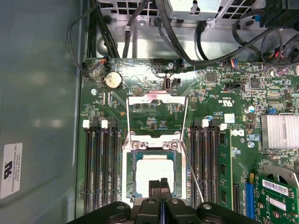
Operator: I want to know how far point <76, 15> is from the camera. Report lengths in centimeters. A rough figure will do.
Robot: Roughly 21 cm
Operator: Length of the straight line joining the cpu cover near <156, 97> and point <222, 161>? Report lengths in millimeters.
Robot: Roughly 107 mm
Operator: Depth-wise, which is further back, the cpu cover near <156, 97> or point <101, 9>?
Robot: Point <101, 9>
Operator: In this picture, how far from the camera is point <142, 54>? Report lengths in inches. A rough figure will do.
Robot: Roughly 10 in
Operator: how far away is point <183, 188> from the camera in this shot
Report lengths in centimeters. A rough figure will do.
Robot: Roughly 22 cm
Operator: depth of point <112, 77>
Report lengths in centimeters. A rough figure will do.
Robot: Roughly 22 cm
